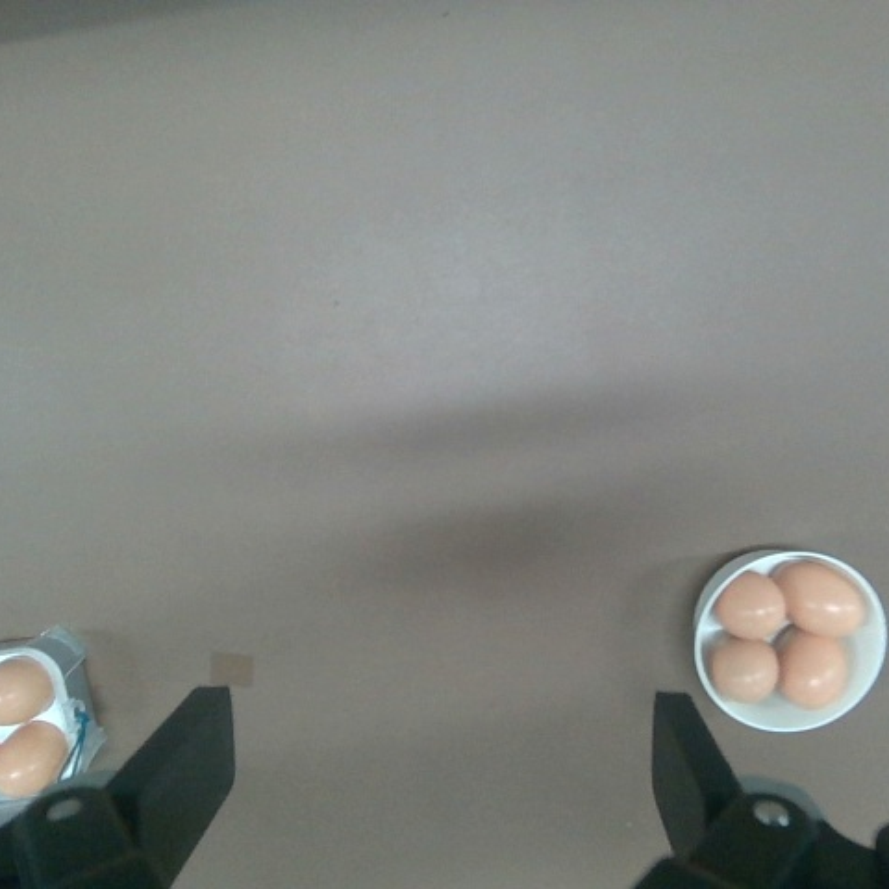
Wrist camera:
### Does moving the bowl at pixel x=775, y=713 to the image centre require decreasing its x-coordinate?
yes

### The bowl at pixel x=775, y=713 would end up on which side, left or right, if the picture were turned through 360°?
right

